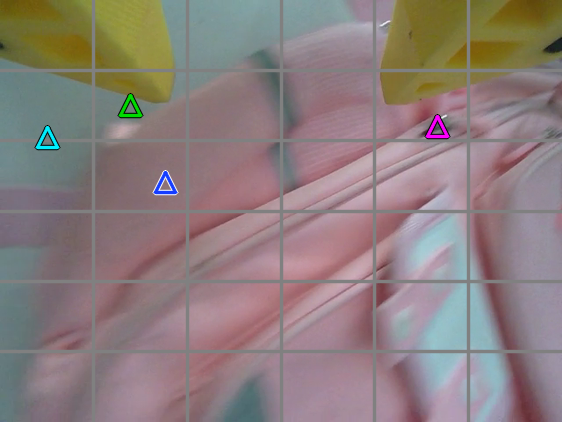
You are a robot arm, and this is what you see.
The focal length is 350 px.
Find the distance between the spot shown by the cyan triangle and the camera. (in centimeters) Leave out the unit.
14.1
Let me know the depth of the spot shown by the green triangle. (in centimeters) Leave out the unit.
15.7
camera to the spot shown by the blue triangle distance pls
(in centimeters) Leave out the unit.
14.3
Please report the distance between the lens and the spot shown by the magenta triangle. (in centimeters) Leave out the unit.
18.2
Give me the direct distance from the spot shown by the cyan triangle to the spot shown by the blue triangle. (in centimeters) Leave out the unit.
5.2
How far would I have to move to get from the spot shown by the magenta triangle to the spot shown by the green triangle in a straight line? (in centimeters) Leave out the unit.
15.4
